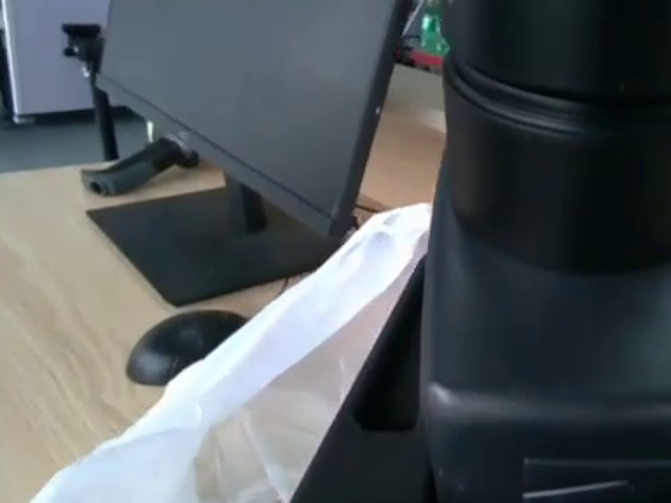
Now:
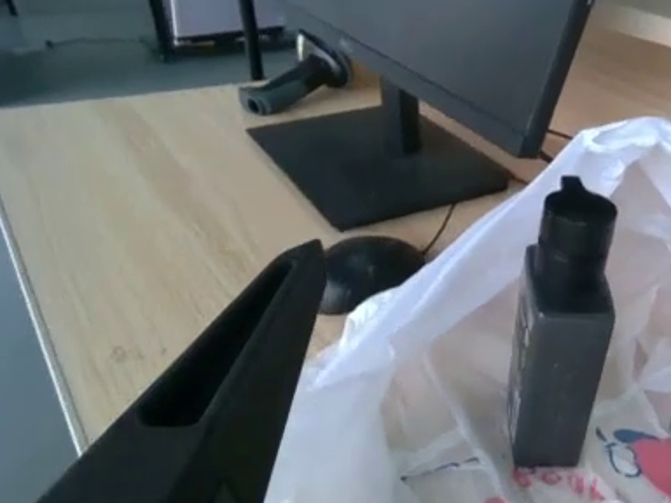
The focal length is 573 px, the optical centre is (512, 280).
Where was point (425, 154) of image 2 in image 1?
[268, 232]
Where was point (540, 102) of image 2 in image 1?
[344, 190]
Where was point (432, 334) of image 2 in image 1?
[240, 394]
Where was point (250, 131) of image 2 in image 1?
[91, 213]
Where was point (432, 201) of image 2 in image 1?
[267, 276]
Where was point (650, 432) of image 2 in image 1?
hidden
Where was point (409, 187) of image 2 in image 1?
[250, 263]
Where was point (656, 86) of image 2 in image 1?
hidden
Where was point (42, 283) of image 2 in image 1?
out of view
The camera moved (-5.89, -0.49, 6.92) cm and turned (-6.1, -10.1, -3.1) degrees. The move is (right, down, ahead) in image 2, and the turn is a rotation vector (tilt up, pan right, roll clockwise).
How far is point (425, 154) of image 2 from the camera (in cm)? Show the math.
In image 1: (268, 232)
Lens distortion: small
Corrected for the turn = (268, 232) rotated by (6.1, 10.1, 3.1) degrees = (382, 164)
Disparity in x = 382 − 425 = -43 px
Pixels from centre = 382 − 512 = -130 px
Depth = (focal length × move right − pixels from centre × move ahead) ÷ disparity = (573 × (-5.89) − (-130) × 6.92) ÷ (-43) = (-3374.97 − (-899.6)) ÷ (-43) = -2475.37 ÷ (-43) = 57.6 cm
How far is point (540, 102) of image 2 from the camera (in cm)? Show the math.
In image 1: (344, 190)
Lens distortion: small
Corrected for the turn = (344, 190) rotated by (6.1, 10.1, 3.1) degrees = (453, 124)
Disparity in x = 453 − 540 = -87 px
Pixels from centre = 453 − 512 = -59 px
Depth = (focal length × move right − pixels from centre × move ahead) ÷ disparity = (573 × (-5.89) − (-59) × 6.92) ÷ (-87) = (-3374.97 − (-408.28)) ÷ (-87) = -2966.69 ÷ (-87) = 34.1 cm
